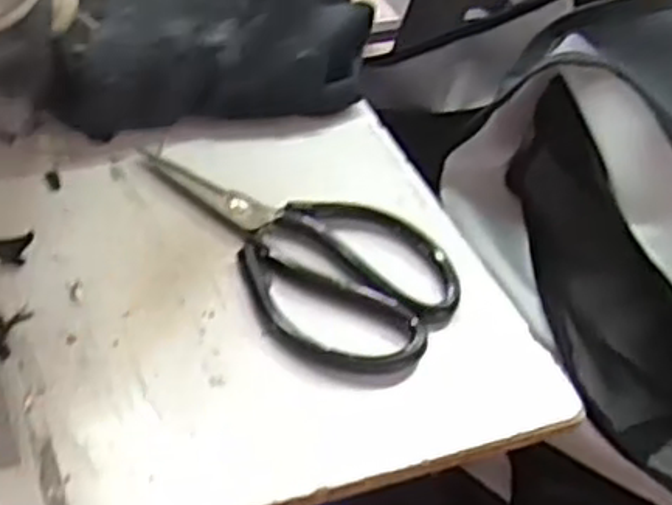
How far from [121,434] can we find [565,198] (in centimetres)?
33.0

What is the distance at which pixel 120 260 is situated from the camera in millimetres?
454

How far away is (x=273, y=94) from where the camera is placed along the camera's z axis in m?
0.547

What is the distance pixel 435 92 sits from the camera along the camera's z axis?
762mm

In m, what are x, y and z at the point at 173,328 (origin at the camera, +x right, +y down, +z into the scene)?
(-0.078, 0.036, 0.434)

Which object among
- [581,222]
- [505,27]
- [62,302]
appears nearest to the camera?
[62,302]

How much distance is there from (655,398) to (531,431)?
149 millimetres

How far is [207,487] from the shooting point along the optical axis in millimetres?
383

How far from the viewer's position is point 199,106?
0.535m

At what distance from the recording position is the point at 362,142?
559 mm

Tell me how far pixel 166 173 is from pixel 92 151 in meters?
0.045

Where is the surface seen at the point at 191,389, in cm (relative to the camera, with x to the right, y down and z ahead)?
(-6.5, 6.2, 41.5)

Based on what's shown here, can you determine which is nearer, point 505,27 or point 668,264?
point 668,264

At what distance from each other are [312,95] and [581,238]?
18.3 centimetres

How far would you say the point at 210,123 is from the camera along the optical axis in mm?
536

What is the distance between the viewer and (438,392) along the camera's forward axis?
1.482 ft

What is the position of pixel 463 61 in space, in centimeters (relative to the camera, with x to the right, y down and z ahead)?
(9.3, -14.6, 74.2)

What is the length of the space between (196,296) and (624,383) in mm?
254

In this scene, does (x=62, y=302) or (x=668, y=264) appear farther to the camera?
(x=668, y=264)

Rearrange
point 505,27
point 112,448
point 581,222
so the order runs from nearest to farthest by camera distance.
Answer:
point 112,448
point 581,222
point 505,27

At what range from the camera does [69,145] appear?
0.497m

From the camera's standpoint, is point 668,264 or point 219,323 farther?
point 668,264

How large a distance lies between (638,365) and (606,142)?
139mm
